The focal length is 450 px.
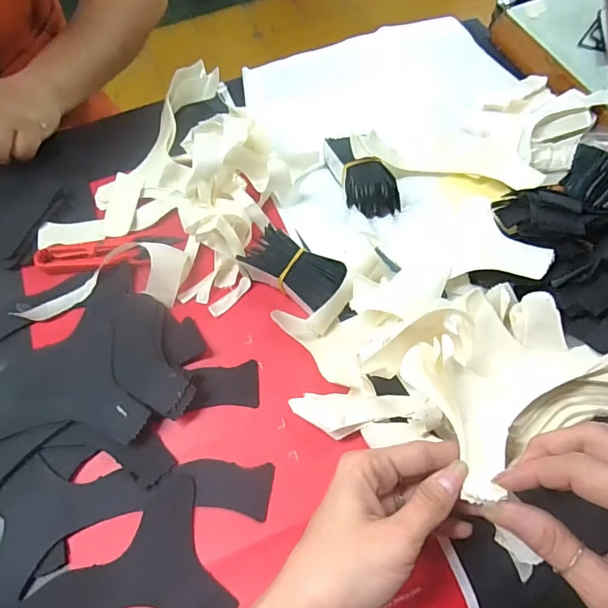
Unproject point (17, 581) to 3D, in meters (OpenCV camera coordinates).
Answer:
(-0.180, 0.174, 0.284)

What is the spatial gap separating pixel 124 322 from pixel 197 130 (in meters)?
0.197

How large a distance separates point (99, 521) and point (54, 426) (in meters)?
0.072

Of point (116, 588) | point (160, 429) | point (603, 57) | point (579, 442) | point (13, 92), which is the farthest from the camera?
point (603, 57)

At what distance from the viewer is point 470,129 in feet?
1.469

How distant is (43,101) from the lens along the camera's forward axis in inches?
16.58

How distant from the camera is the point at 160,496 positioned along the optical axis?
11.97 inches

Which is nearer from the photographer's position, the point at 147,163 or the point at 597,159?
the point at 597,159

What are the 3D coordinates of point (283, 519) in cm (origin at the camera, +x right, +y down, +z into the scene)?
(-1.3, 14.1, 29.6)

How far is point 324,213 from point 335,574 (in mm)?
280

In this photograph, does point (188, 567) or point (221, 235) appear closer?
point (188, 567)

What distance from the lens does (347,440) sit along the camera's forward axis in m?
0.315

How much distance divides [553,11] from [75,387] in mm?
598

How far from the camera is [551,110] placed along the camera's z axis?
16.65 inches

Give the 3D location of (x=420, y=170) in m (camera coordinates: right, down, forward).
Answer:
(0.111, -0.127, 0.431)

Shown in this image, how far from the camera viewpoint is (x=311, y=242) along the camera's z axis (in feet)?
1.286

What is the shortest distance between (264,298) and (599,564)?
0.264 m

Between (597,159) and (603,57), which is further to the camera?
(603,57)

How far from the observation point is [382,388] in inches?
13.21

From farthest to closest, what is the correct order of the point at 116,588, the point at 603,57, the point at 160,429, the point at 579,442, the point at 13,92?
the point at 603,57
the point at 13,92
the point at 160,429
the point at 116,588
the point at 579,442

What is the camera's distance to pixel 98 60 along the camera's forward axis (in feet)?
1.534

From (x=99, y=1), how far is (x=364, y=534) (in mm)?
544

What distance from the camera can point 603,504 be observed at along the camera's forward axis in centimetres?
21.1
